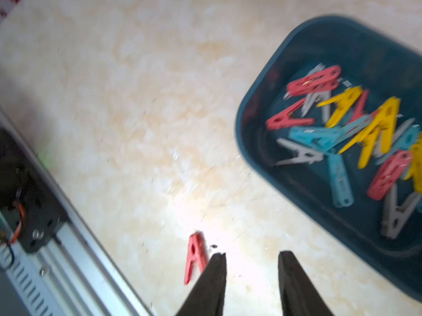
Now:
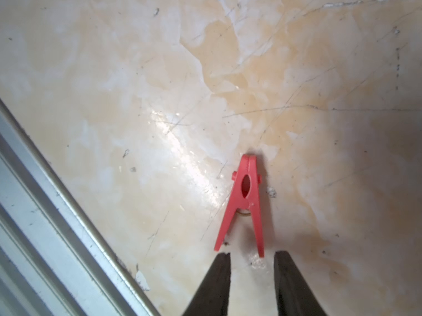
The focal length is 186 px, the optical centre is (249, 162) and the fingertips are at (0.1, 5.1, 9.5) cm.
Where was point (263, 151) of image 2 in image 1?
[201, 230]
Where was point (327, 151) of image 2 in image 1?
[230, 223]
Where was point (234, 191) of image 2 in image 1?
[188, 252]
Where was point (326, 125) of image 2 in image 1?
[227, 212]
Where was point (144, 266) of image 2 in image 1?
[155, 302]
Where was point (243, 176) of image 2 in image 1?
[191, 245]
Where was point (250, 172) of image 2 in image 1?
[194, 242]
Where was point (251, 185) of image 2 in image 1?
[194, 248]
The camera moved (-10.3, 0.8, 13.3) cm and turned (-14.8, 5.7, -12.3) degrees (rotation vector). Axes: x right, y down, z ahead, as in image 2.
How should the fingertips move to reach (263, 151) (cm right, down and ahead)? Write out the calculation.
Match in image 1: (201, 230)
Lens distortion: small
Corrected for the turn = (201, 230) rotated by (14.8, -5.7, 12.3) degrees = (176, 168)
Shift in x = 176 - 263 = -87 px
Pixels from centre = 176 - 249 = -73 px
Depth = (focal length × move right - pixels from centre × move ahead) / shift = (186 × (-10.3) - (-73) × 13.3) / (-87) = (-1915.8 - (-970.9)) / (-87) = -944.9 / (-87) = 10.9 cm
Right of the camera = (x - centre x) × depth / focal length = (263 - 249) × 10.9 / 186 = 0.8 cm
Down from the camera = (y - centre y) × depth / focal length = (151 - 162) × 10.9 / 186 = -0.6 cm
Offset = (right, down, depth) - fingertips = (0.8, -0.6, 10.9) - (0.1, 5.1, 9.5) = (0.7, -5.7, 1.4) cm
Would the fingertips close on that exact spot? no
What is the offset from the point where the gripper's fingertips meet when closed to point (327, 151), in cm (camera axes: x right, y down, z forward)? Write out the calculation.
Match in image 1: (230, 223)
Lens distortion: small
Corrected for the turn = (230, 223) rotated by (14.8, -5.7, 12.3) degrees = (205, 167)
Shift in x = 205 - 327 = -122 px
Pixels from centre = 205 - 249 = -44 px
Depth = (focal length × move right - pixels from centre × move ahead) / shift = (186 × (-10.3) - (-44) × 13.3) / (-122) = (-1915.8 - (-585.2)) / (-122) = -1330.6 / (-122) = 10.9 cm
Right of the camera = (x - centre x) × depth / focal length = (327 - 249) × 10.9 / 186 = 4.6 cm
Down from the camera = (y - centre y) × depth / focal length = (151 - 162) × 10.9 / 186 = -0.6 cm
Offset = (right, down, depth) - fingertips = (4.6, -0.6, 10.9) - (0.1, 5.1, 9.5) = (4.5, -5.7, 1.4) cm
Would the fingertips close on that exact spot? no
